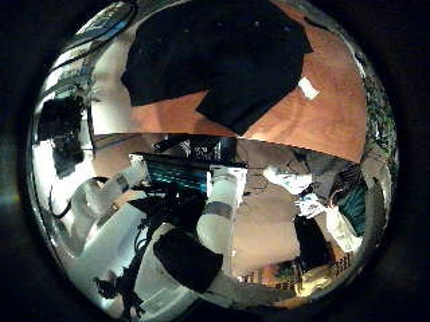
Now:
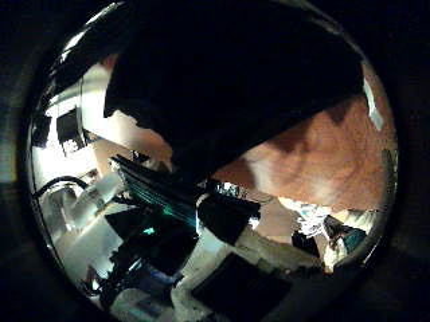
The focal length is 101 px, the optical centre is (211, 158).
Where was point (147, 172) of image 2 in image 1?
[168, 156]
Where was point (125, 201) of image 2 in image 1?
[145, 188]
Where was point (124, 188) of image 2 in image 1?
[144, 177]
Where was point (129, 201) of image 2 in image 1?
[149, 188]
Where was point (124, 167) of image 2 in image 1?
[147, 156]
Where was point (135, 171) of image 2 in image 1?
[158, 157]
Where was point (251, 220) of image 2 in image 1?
[241, 169]
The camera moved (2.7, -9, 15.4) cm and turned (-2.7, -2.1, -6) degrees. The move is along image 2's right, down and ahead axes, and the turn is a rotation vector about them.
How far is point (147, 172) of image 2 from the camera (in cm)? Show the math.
Same point in image 1: (168, 156)
Lens distortion: too large to triangulate
Depth by eye ≈ 27.8 cm
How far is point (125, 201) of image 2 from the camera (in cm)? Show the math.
Same point in image 1: (145, 188)
Lens distortion: too large to triangulate
Depth by eye ≈ 34.8 cm
